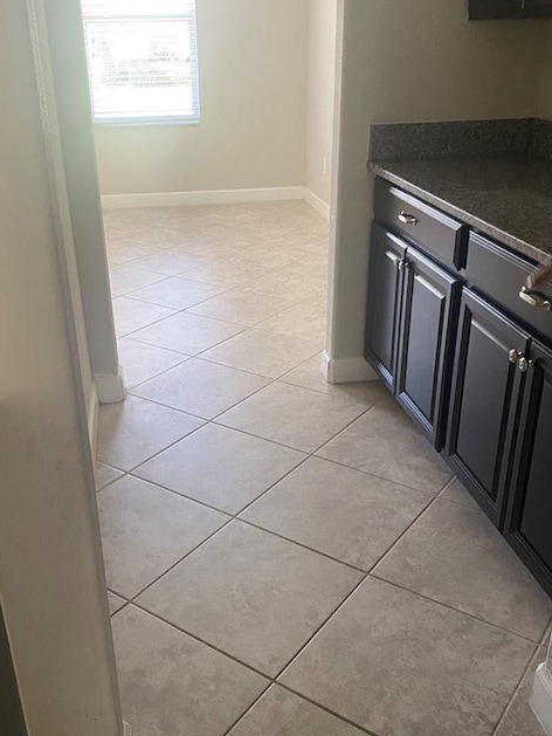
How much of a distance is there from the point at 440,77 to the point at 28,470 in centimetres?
226

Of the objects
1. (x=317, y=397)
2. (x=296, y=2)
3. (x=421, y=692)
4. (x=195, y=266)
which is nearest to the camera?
(x=421, y=692)

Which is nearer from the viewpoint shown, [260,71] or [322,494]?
[322,494]

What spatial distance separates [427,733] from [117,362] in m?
1.91

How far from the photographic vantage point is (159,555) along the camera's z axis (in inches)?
81.4

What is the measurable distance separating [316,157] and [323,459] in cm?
431

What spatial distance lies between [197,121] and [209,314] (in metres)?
3.11

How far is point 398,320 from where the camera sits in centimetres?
265

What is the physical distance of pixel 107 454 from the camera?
102 inches

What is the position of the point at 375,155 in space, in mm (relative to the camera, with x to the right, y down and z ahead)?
(369, -788, 2759)

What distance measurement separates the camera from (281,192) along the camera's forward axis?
6.78 meters

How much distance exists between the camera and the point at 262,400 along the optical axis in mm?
2988

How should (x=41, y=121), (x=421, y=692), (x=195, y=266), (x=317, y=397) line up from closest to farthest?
1. (x=41, y=121)
2. (x=421, y=692)
3. (x=317, y=397)
4. (x=195, y=266)

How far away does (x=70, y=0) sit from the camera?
2.37 metres

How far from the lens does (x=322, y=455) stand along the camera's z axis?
8.47 feet

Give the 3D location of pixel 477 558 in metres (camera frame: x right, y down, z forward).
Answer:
(0.56, 0.53, 2.06)

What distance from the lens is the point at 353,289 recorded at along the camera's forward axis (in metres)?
2.98

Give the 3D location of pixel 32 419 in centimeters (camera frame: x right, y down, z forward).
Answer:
(-35, 7, 103)

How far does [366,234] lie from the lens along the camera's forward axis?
2884mm

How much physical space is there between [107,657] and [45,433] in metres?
0.44

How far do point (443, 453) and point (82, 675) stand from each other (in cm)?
143

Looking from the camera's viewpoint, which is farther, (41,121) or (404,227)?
(404,227)

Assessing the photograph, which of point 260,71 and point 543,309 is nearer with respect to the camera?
point 543,309
